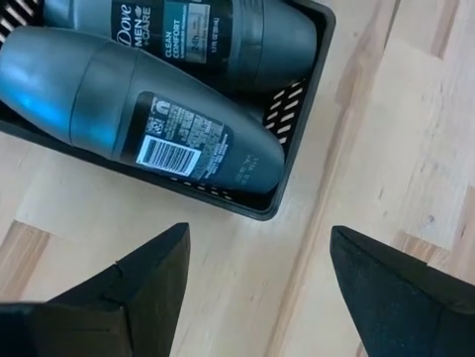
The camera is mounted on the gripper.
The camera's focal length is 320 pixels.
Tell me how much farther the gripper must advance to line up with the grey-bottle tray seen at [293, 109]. 2.8 inches
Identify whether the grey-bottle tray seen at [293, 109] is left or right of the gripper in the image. right
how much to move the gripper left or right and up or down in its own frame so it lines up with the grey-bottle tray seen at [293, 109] 0.8 inches right and 1.3 inches up
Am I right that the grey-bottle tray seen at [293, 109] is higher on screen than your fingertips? yes
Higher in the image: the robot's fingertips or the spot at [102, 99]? the spot at [102, 99]
